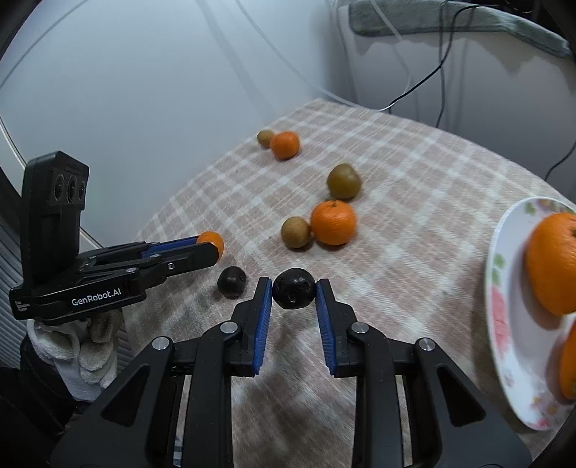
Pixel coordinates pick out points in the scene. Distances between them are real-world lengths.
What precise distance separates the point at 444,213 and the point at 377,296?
0.096m

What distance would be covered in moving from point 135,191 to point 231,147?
176 millimetres

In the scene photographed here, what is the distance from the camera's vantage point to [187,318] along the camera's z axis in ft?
0.577

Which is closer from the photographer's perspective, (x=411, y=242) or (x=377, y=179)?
(x=411, y=242)

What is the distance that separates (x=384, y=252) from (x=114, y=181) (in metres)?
0.360

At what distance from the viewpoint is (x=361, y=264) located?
0.527 ft

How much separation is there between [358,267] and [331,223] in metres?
0.038

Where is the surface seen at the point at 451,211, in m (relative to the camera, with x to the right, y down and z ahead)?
(0.141, -0.018, 0.156)

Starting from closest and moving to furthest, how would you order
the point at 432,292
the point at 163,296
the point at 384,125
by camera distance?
the point at 432,292
the point at 163,296
the point at 384,125

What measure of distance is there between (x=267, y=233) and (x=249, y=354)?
14.6cm

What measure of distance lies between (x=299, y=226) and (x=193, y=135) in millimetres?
251

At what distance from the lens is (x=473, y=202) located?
0.496 ft

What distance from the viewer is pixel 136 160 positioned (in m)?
0.266

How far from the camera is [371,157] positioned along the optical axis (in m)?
0.228

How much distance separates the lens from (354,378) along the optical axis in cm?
11.2

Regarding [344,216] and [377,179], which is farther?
[377,179]

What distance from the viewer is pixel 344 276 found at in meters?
0.159

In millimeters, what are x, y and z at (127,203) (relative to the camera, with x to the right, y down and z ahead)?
(-253, -45, 284)

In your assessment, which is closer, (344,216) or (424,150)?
(344,216)

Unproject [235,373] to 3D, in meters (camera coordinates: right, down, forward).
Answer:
(-0.018, 0.049, 0.066)

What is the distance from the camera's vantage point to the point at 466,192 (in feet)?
0.524

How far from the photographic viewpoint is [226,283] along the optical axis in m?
0.168

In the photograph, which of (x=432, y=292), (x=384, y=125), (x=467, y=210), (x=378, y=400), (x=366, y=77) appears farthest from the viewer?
(x=366, y=77)
